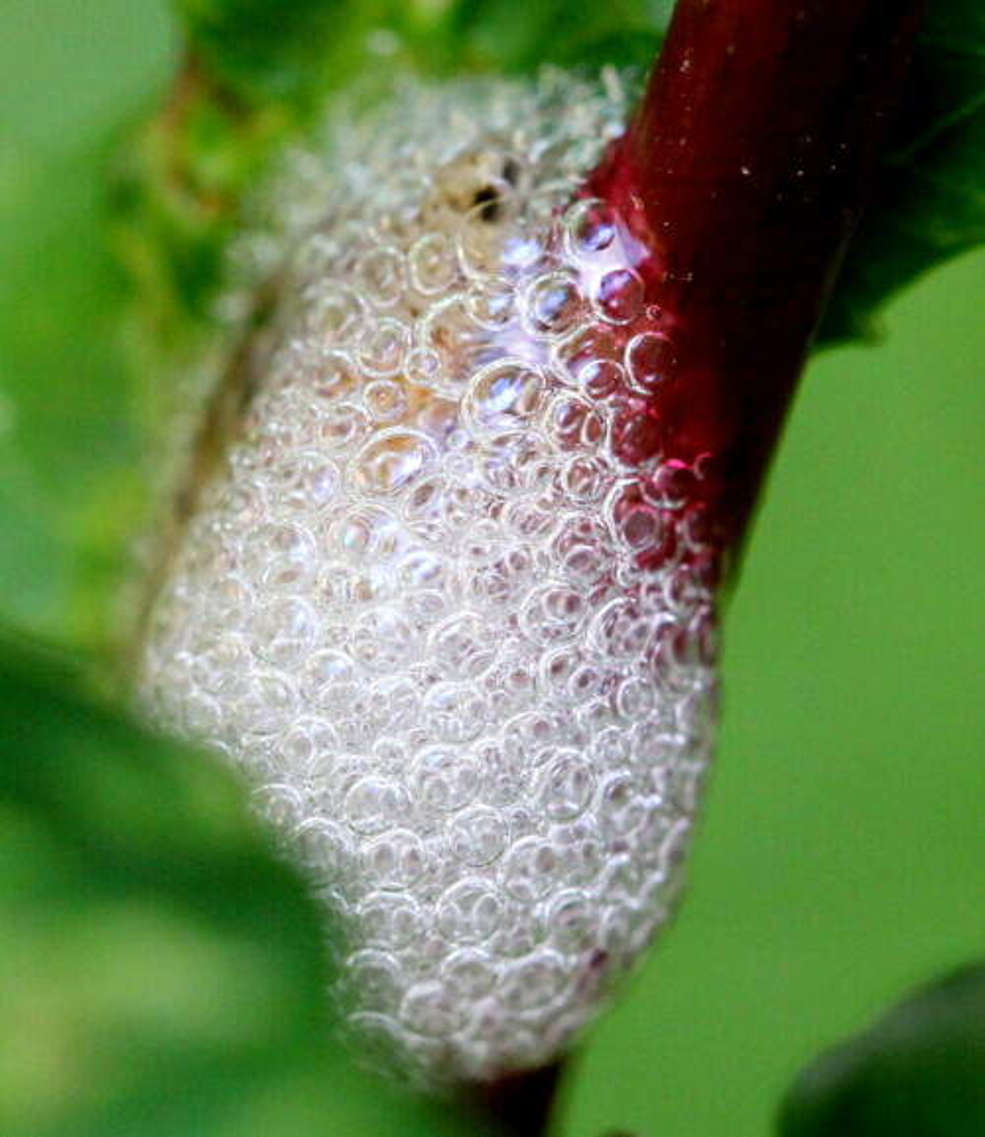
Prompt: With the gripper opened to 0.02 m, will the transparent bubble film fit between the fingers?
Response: Yes

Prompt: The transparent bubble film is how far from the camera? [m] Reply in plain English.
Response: 0.040 m, roughly.

